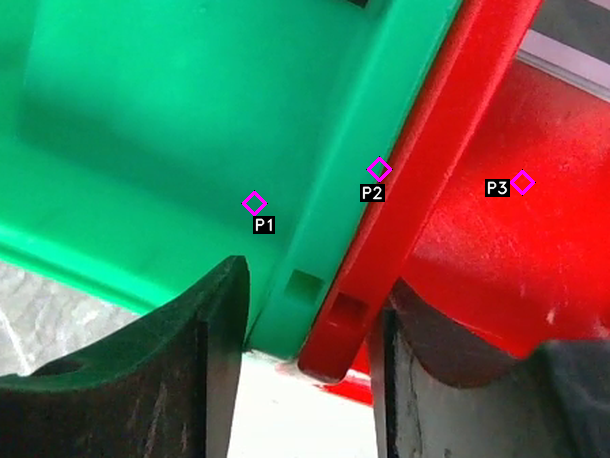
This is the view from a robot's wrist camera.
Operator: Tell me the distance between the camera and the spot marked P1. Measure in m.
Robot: Approx. 0.181 m.
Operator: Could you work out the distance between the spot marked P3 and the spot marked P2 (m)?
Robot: Approx. 0.094 m.
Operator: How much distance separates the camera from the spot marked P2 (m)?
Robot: Approx. 0.095 m.
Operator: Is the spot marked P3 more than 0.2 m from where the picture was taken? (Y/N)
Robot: N.
